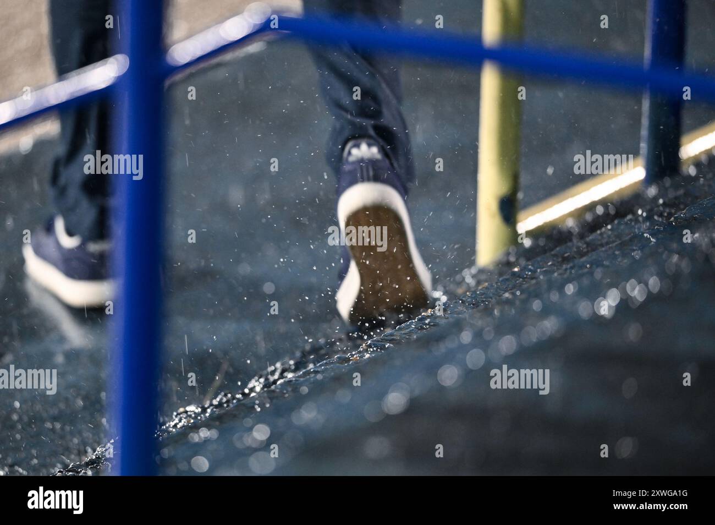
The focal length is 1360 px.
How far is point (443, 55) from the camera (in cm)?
149.4
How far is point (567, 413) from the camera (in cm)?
219.2
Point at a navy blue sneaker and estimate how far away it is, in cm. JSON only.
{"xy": [377, 239], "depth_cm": 192.2}
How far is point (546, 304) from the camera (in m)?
1.980
